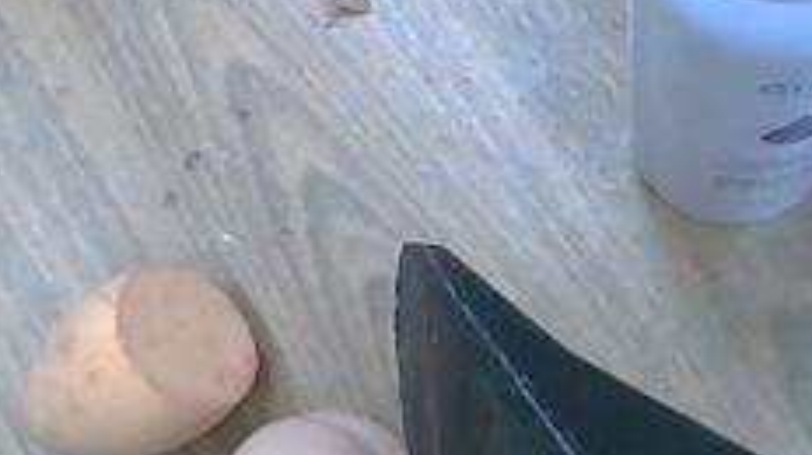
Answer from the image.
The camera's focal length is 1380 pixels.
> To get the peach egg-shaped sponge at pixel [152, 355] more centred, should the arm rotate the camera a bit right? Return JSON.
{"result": "no"}
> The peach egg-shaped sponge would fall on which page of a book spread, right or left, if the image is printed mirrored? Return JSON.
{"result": "right"}
